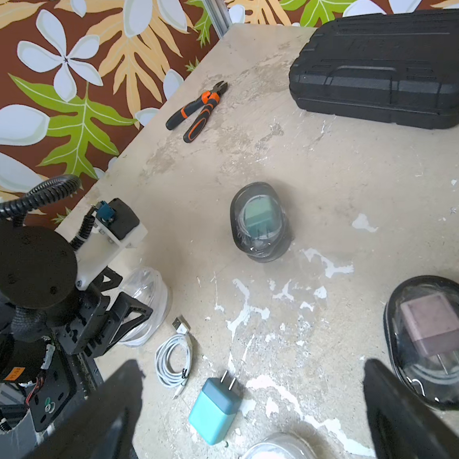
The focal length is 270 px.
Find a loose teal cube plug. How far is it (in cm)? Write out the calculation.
Position in the image: (212, 410)
Edge pixels: (196, 399), (234, 418)
Span in pixels = √((234 - 196)² + (418 - 399)²) = 42 px
True span ≈ 4.6 cm
Depth = focal length × true span / span in pixels = 270 × 4.6 / 42 = 29.6 cm
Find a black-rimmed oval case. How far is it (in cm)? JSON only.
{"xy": [436, 340], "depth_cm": 23.7}
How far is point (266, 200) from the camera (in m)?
0.375
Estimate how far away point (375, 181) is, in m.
0.357
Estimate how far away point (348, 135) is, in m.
0.407
